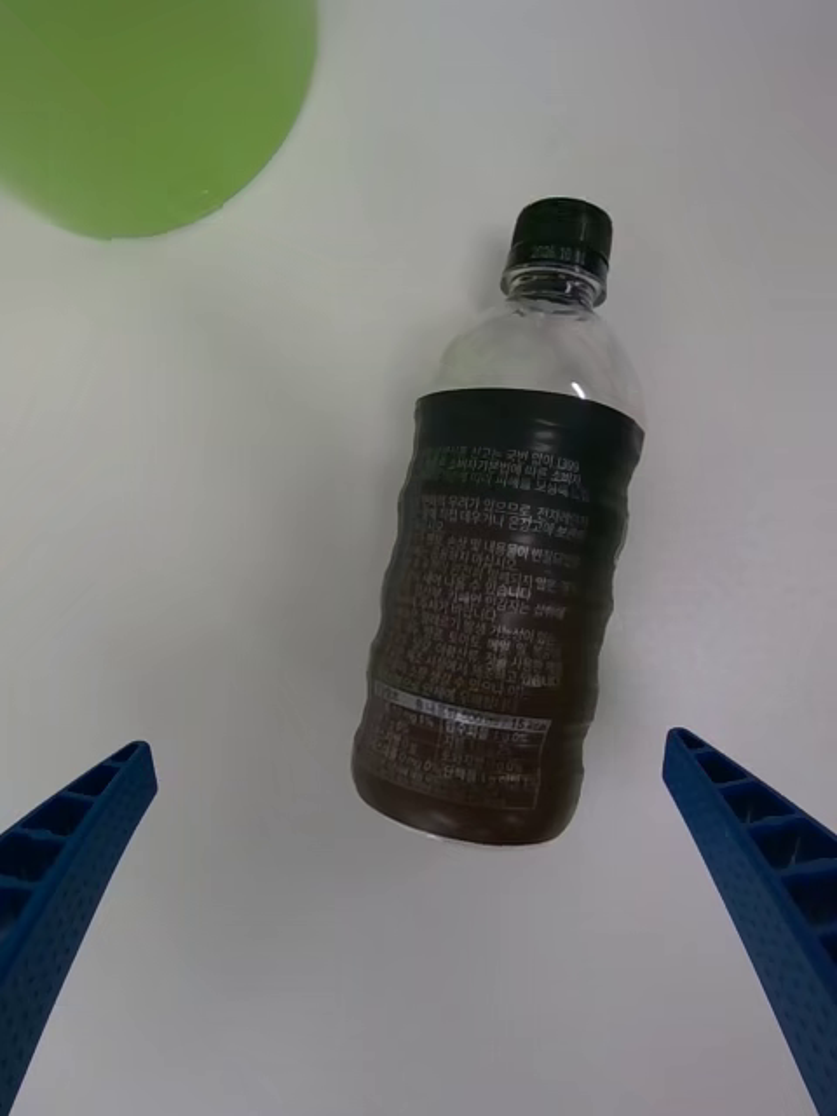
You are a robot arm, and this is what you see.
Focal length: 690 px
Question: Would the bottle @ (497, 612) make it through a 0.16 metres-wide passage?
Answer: Yes.

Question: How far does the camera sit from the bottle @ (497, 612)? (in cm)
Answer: 17.8

